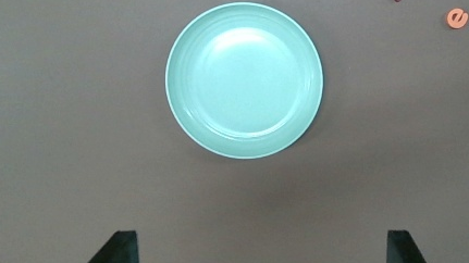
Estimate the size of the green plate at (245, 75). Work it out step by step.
True size ≈ 19.7 cm
Opposite edges: (165, 80), (322, 80)
Size in the image = 322 − 165 = 157 px
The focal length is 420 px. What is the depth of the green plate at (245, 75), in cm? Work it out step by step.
Depth = focal length × true size ÷ size in the image = 420 × 19.7 ÷ 157 = 52.7 cm
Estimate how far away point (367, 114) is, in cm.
55.9
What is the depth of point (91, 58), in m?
0.548
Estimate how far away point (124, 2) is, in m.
0.541
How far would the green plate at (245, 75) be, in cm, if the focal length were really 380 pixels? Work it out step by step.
Depth = focal length × true size ÷ size in the image = 380 × 19.7 ÷ 157 = 47.7 cm
